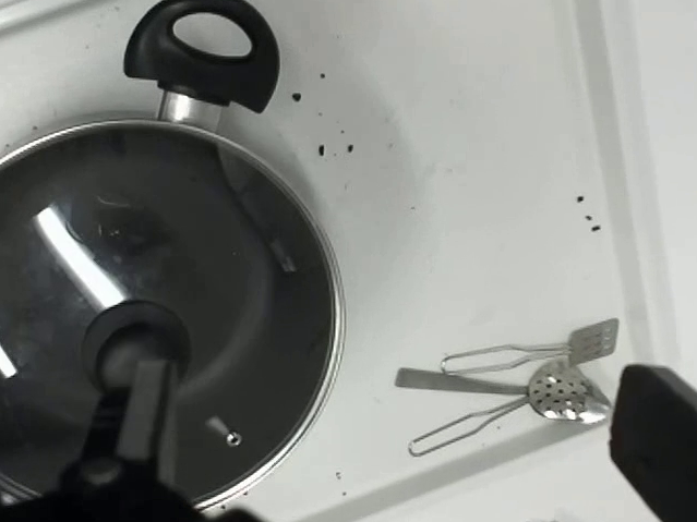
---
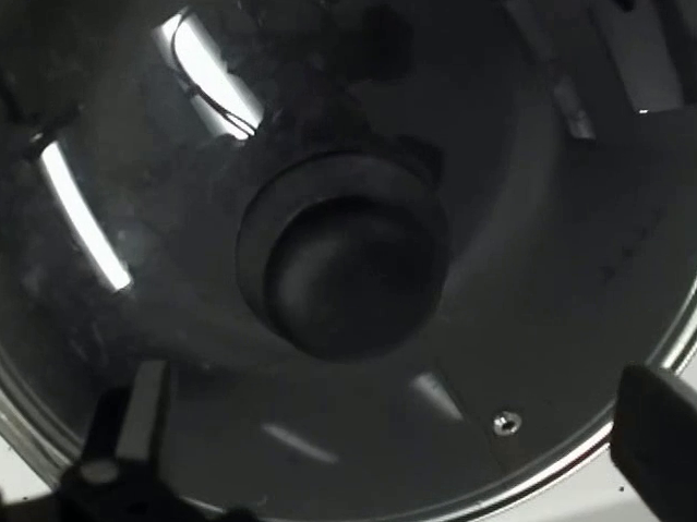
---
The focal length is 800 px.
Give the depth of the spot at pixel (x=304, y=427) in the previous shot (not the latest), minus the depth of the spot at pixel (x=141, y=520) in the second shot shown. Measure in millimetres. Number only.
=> 375
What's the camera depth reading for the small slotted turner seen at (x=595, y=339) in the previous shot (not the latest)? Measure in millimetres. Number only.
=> 662
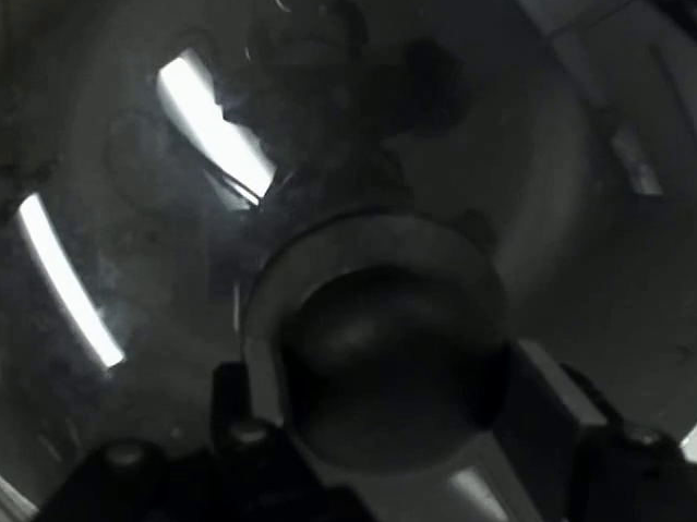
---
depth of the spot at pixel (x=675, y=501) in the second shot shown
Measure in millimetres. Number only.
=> 147
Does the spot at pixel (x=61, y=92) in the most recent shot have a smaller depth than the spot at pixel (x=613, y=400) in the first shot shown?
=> Yes.
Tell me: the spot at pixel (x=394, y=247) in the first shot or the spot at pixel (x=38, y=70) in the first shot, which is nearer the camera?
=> spot at pixel (x=38, y=70) in the first shot
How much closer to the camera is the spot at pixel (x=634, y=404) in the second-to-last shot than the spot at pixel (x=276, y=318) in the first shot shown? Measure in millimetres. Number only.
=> 355
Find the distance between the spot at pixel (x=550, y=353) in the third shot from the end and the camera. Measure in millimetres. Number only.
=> 659
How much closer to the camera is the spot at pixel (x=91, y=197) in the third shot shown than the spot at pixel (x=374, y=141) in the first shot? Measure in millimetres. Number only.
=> 284
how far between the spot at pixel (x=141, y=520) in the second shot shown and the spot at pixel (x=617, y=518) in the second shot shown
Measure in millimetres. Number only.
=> 392
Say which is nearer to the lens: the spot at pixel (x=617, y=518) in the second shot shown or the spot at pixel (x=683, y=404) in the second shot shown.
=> spot at pixel (x=683, y=404) in the second shot shown
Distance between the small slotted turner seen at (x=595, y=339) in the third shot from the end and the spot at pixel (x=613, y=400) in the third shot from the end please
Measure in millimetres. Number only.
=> 53
